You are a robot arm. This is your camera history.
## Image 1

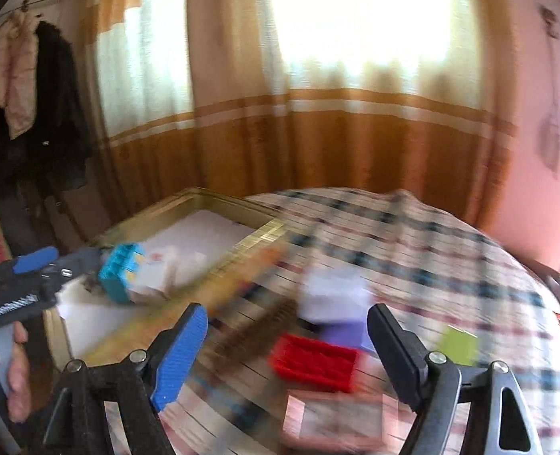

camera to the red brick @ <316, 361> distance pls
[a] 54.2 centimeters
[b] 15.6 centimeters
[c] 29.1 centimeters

[b] 15.6 centimeters

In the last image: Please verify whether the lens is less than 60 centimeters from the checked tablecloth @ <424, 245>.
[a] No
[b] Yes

[b] Yes

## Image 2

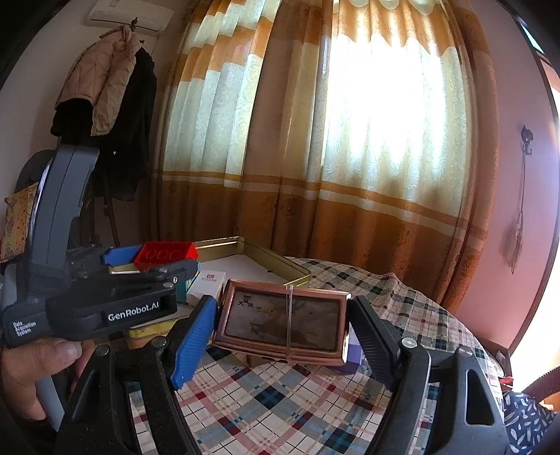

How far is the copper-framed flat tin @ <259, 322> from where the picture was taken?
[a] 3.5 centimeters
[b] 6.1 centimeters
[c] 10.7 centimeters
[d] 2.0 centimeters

[c] 10.7 centimeters

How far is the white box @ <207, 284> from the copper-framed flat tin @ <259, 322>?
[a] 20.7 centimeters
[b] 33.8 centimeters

[a] 20.7 centimeters

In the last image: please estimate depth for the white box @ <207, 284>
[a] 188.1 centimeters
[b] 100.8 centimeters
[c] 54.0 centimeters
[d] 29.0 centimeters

[d] 29.0 centimeters

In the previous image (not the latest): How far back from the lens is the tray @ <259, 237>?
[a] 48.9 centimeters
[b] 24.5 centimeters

[b] 24.5 centimeters

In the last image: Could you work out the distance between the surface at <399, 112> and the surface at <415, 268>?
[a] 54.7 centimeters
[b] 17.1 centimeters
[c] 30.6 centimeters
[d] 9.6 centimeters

[a] 54.7 centimeters

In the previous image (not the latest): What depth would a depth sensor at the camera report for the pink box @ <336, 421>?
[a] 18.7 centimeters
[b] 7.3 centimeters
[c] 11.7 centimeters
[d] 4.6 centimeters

[c] 11.7 centimeters

